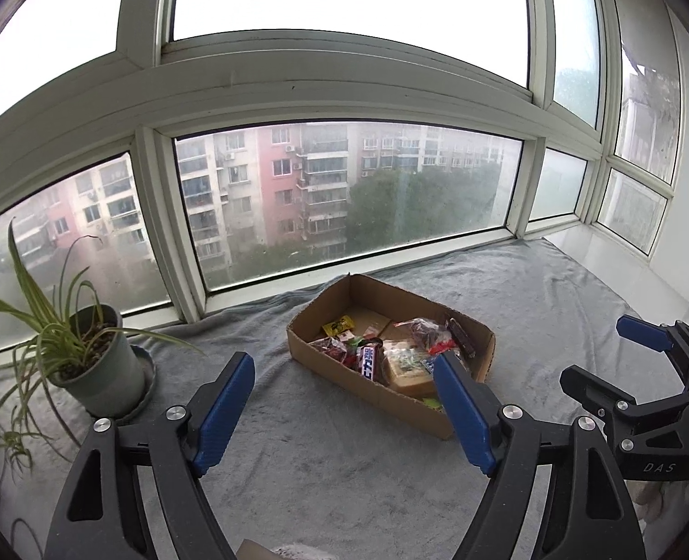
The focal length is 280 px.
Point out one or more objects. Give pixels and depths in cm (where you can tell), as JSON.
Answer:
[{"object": "shallow cardboard box", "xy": [377, 390], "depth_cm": 29.8}, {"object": "potted spider plant", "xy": [88, 361]}]

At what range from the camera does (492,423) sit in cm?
7.1

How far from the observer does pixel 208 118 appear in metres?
0.29

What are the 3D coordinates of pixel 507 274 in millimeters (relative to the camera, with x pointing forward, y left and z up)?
(586, -382, 12)

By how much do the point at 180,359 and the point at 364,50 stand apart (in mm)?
561

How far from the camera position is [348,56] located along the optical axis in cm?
29.1

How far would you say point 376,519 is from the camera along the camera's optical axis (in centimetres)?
21.1

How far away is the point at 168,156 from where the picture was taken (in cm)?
30.3

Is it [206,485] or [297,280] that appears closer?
[206,485]

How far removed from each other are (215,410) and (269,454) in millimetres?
252

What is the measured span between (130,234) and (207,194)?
14.6 cm

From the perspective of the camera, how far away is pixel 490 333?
359mm

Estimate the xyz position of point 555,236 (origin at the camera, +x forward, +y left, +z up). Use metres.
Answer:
(0.803, -0.760, 0.158)

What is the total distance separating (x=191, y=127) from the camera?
0.951 ft

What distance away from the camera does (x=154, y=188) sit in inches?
11.54

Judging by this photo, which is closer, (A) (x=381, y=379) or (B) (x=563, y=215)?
(A) (x=381, y=379)

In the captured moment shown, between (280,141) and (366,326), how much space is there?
0.32 metres
